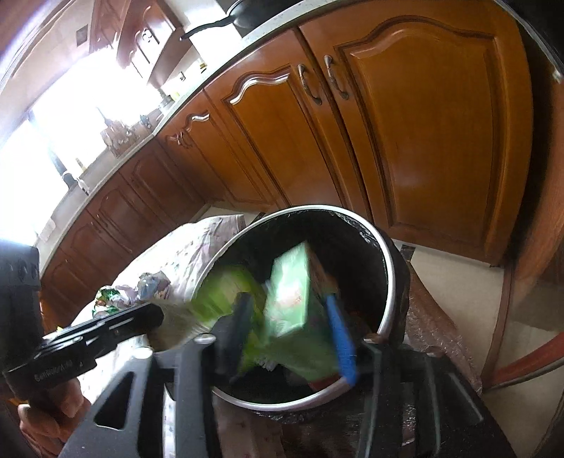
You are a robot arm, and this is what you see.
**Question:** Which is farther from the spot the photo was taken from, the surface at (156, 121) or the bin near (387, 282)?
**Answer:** the surface at (156, 121)

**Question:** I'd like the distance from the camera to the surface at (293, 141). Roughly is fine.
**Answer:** 60 cm

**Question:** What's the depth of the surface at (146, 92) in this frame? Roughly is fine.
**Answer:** 139 cm

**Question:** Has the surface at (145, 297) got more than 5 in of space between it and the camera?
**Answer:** yes

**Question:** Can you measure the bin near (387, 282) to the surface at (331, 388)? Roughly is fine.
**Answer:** 8 cm

